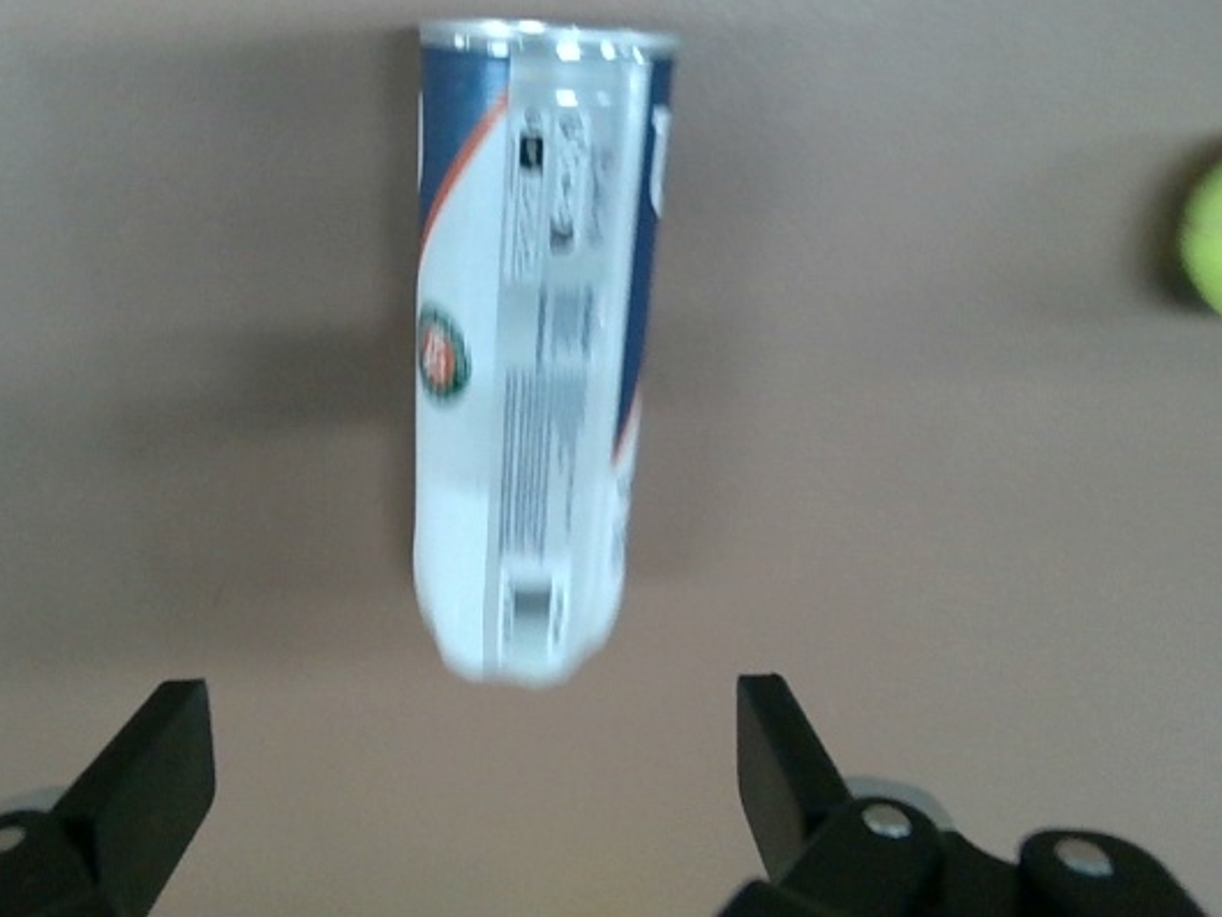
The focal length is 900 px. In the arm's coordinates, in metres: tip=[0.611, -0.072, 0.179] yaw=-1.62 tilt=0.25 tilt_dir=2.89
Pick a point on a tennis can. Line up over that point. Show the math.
Tennis can: pixel (534, 352)
Where the gripper would land: (511, 441)
Gap right in the image ~ 0.008 m
Gap up in the image ~ 0.027 m
Image right, in the arm's axes = (cos(yaw), sin(yaw)) = (cos(-1.62), sin(-1.62)) = (-0.049, -0.999)
Image up, in the arm's axes = (-sin(yaw), cos(yaw)) = (0.999, -0.049)
Move = gap right * image right + gap up * image up = 0.008 * (-0.049, -0.999) + 0.027 * (0.999, -0.049) = (0.027, -0.009) m
New position = tip + move = (0.611, -0.072) + (0.027, -0.009) = (0.638, -0.081) m
Distance to move = sqrt(0.027**2 + (-0.009)**2) = 0.028 m
Lined up before moving (within 0.02 m)? 0.028 >= 0.02, so no
